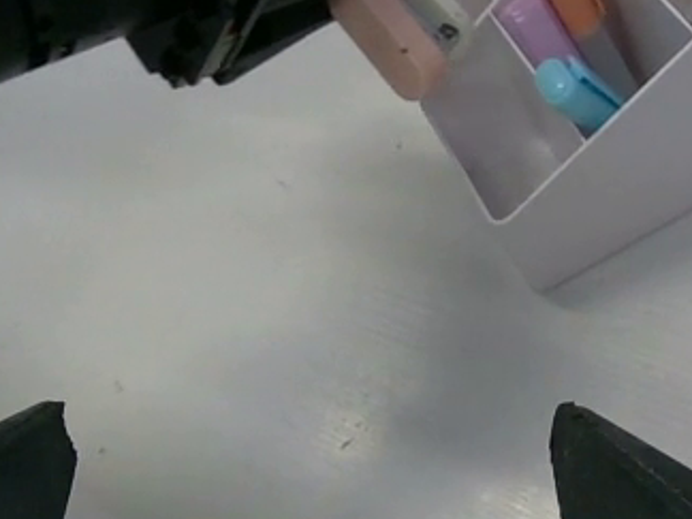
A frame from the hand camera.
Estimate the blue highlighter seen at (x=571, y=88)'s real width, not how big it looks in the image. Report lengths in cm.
1.9 centimeters
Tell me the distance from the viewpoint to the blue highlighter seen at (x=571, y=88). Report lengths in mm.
317 millimeters
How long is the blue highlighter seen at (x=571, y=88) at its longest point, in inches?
1.3 inches
